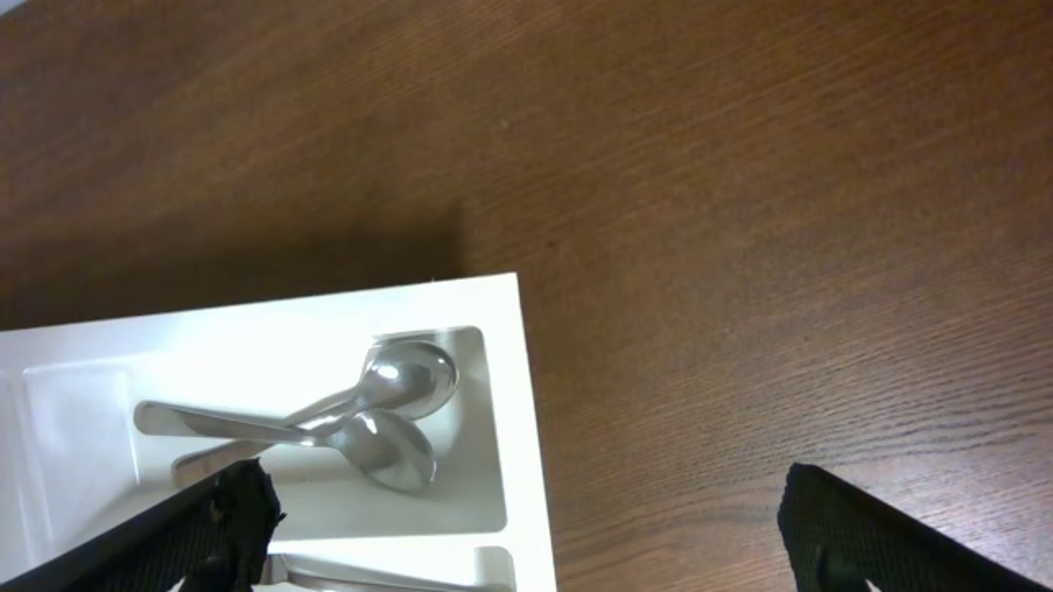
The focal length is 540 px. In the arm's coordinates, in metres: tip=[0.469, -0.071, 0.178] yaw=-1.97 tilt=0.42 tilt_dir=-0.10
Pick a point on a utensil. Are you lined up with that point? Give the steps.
Utensil: pixel (407, 383)
Going straight down, the gripper lands at: (569, 352)
Error right in the picture ≈ -0.081 m
Error up in the picture ≈ -0.017 m
Picture right, in the arm's axes = (cos(yaw), sin(yaw)) = (cos(-1.97), sin(-1.97)) = (-0.389, -0.921)
Picture up, in the arm's axes = (-sin(yaw), cos(yaw)) = (0.921, -0.389)
Move = error right × picture right + error up × picture up = -0.081 × (-0.389, -0.921) + (-0.017) × (0.921, -0.389) = (0.016, 0.081) m
New position = tip + move = (0.469, -0.071) + (0.016, 0.081) = (0.485, 0.010) m
Length of the move = √(0.016² + 0.081²) = 0.083 m
Lined up (within 0.02 m)? 0.083 ≥ 0.02, so no
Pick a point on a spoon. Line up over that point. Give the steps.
Spoon: pixel (374, 436)
Going straight down, the gripper lands at: (569, 352)
Error right in the picture ≈ -0.100 m
Error up in the picture ≈ -0.046 m
Picture right, in the arm's axes = (cos(yaw), sin(yaw)) = (cos(-1.97), sin(-1.97)) = (-0.389, -0.921)
Picture up, in the arm's axes = (-sin(yaw), cos(yaw)) = (0.921, -0.389)
Move = error right × picture right + error up × picture up = -0.100 × (-0.389, -0.921) + (-0.046) × (0.921, -0.389) = (-0.003, 0.110) m
New position = tip + move = (0.469, -0.071) + (-0.003, 0.110) = (0.466, 0.039) m
Length of the move = √((-0.003)² + 0.110²) = 0.110 m
Lined up before the move (within 0.02 m)? 0.110 ≥ 0.02, so no
